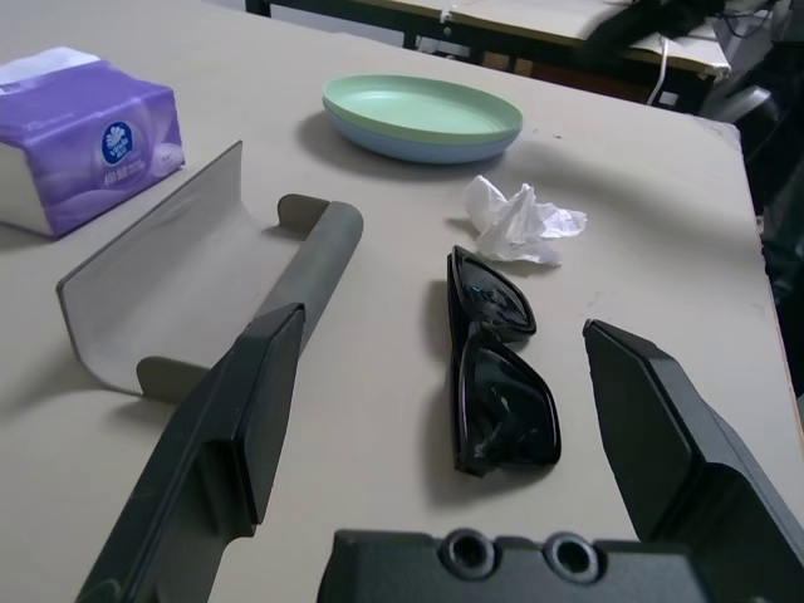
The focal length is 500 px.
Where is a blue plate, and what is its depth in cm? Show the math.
Position in the image: (415, 148)
Opposite edges: (339, 132), (501, 152)
Apparent span = √((501 - 339)² + (152 - 132)²) = 163 px
True span ≈ 14.7 cm
Distance from the camera = focal length · true span / apparent span = 500 · 14.7 / 163 = 45.1 cm
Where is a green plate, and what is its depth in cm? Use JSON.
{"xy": [422, 107], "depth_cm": 52.7}
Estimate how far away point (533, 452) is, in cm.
21.3
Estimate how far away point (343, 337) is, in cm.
26.5
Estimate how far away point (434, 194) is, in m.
0.401
